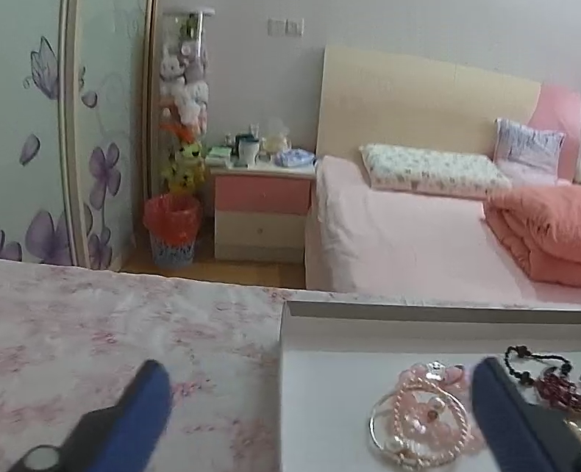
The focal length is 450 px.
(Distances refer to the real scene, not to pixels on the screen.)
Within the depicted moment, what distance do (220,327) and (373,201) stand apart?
138.8cm

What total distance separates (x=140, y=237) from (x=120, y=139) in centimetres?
56.5

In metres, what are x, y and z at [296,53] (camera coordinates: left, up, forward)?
(-0.021, 0.914, 2.135)

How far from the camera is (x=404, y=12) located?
2.043 meters

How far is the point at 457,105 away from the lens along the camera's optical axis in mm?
2141

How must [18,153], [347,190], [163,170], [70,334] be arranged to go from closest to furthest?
1. [70,334]
2. [18,153]
3. [347,190]
4. [163,170]

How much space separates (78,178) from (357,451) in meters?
1.504

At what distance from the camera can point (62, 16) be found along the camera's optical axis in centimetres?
123.4

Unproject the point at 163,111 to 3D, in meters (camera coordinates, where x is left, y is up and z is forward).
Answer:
(0.608, 0.593, 2.040)

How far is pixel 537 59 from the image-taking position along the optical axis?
208.8cm

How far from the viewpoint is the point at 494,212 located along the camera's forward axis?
1560 millimetres

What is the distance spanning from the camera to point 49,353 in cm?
33.5

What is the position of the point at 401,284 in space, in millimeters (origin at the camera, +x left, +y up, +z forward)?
(-290, -125, 1152)

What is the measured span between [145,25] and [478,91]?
1720 millimetres

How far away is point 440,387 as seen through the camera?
328 millimetres

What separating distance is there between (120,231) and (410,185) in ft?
4.331

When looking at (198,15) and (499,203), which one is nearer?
(499,203)

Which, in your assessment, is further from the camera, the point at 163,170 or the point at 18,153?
the point at 163,170

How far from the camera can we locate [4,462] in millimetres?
223

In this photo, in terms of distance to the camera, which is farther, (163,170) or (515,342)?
(163,170)

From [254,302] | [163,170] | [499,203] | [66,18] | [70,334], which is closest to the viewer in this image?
[70,334]

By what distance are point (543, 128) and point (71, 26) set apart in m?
2.275

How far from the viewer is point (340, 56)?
2090 millimetres
